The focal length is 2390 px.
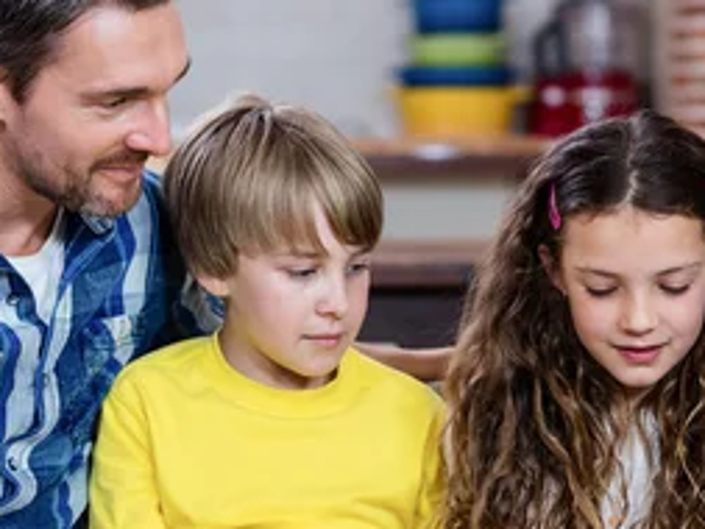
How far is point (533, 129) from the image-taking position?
746cm

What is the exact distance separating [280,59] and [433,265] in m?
4.44

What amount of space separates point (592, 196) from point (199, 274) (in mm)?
345

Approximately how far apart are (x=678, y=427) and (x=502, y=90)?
5604mm

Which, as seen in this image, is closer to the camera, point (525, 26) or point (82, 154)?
point (82, 154)

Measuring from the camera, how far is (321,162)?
2029 mm

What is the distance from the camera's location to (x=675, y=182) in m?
2.02

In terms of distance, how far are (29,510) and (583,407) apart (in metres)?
0.48

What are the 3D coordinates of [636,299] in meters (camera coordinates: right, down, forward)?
(0.24, 0.03, 1.98)

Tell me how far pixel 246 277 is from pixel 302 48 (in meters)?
5.95

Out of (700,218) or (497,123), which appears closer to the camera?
(700,218)

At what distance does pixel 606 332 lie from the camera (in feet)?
6.57

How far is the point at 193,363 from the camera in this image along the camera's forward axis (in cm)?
208

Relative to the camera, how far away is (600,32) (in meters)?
7.45

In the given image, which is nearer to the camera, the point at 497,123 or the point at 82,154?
the point at 82,154

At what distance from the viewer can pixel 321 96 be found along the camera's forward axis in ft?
26.2

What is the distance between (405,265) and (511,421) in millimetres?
1542

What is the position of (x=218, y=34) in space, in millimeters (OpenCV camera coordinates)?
(-437, -753, 7901)

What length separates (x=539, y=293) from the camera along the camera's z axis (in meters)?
2.11

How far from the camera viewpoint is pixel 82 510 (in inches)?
81.5

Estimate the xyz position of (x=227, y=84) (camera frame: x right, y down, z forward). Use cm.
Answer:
(-41, -59, 794)
